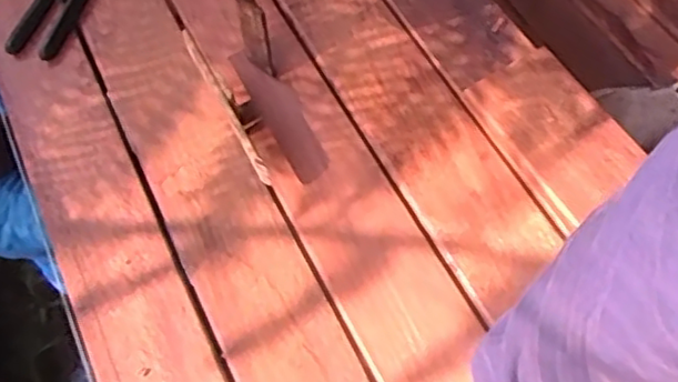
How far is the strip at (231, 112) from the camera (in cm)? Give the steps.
Edges: (186, 29), (272, 185)
Real size ≈ 15.0 cm
Size in the image = √((272 - 186)² + (185 - 29)²) = 178 px
Focal length ≈ 690 px
Distance from the camera = focal length × real size / size in the image = 690 × 15.0 / 178 = 58.1 cm
